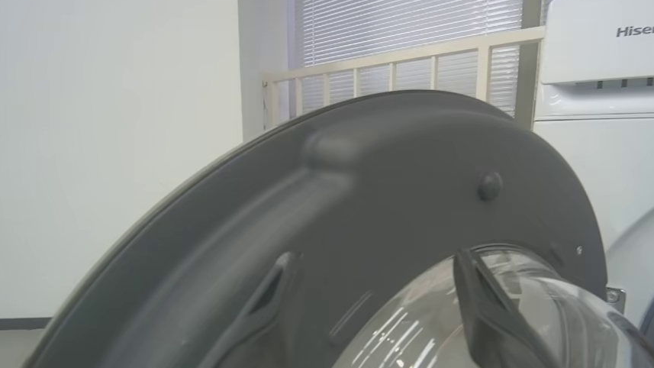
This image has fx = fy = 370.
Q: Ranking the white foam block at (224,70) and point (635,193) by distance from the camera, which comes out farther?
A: This photo doesn't show any white foam block.
